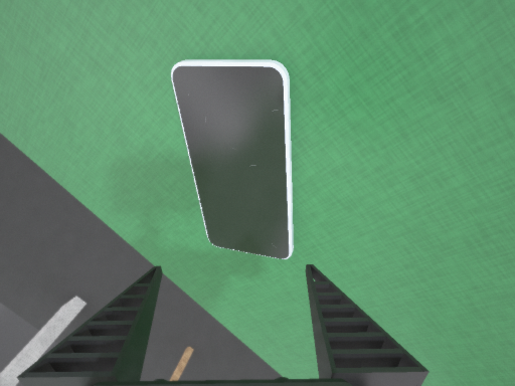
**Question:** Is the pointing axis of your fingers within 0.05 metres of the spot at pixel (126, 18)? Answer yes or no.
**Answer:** No.

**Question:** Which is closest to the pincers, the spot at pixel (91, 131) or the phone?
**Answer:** The phone.

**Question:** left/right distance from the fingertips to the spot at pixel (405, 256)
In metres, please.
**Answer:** Right 0.121 metres.

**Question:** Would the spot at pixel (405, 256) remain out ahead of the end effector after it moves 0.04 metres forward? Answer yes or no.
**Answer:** Yes.

